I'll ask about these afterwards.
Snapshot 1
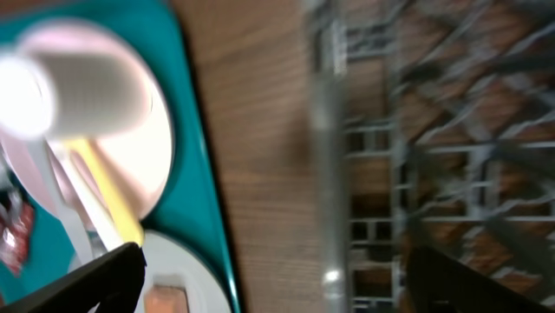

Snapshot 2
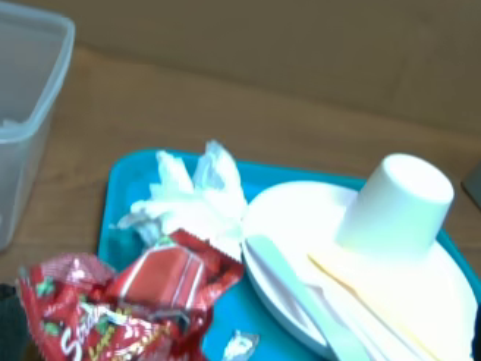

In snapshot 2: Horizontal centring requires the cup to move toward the left.
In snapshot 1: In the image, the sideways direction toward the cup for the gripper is left.
